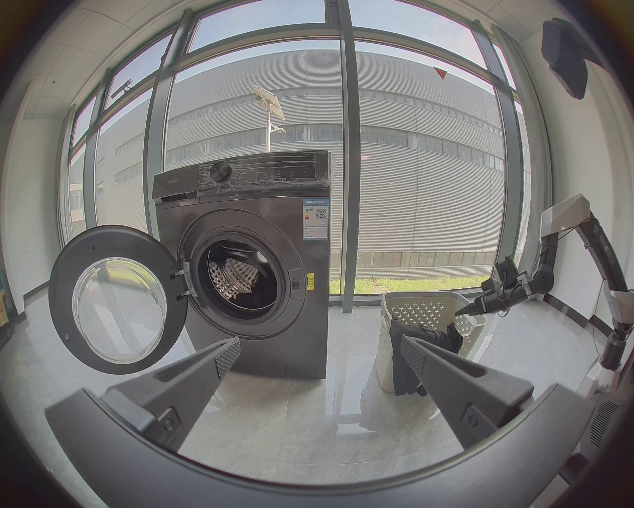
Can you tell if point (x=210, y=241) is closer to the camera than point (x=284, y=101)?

yep

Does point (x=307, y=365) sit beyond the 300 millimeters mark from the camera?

yep

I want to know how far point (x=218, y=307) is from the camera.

547 millimeters

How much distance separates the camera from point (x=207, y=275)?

540 millimeters

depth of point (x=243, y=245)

502 millimeters

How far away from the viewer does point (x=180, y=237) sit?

463 millimeters

